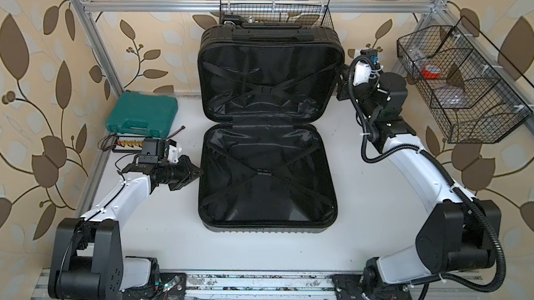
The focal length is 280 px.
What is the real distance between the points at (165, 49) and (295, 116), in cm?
56.8
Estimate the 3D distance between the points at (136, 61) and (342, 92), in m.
0.83
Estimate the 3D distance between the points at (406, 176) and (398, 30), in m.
0.70
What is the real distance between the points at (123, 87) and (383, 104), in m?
1.07
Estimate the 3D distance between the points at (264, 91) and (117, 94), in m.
0.72
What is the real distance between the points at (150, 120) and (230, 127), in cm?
32.1
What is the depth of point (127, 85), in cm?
125.9
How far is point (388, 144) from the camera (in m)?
0.59
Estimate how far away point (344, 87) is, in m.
0.72
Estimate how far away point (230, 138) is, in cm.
101.7
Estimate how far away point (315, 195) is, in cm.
84.0
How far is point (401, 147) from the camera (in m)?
0.55
